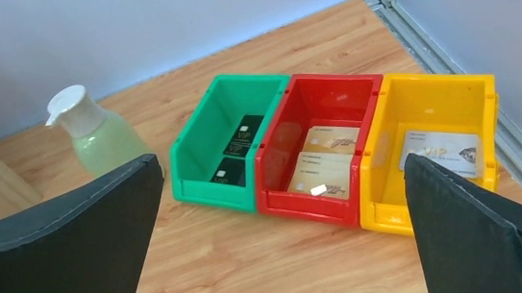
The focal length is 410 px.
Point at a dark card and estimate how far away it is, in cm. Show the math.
Location: (242, 134)
Edges: (234, 155), (253, 115)
Size in pixels = sqrt((253 - 234)**2 + (155 - 115)**2) = 44 px
Actual size ~ 6.7 cm
Distance from the camera = focal length * actual size / size in pixels = 410 * 6.7 / 44 = 62.4 cm
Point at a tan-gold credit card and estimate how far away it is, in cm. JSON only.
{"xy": [330, 138], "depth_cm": 54.1}
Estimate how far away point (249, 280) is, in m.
0.447
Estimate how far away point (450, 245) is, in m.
0.107
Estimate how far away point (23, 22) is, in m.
0.701
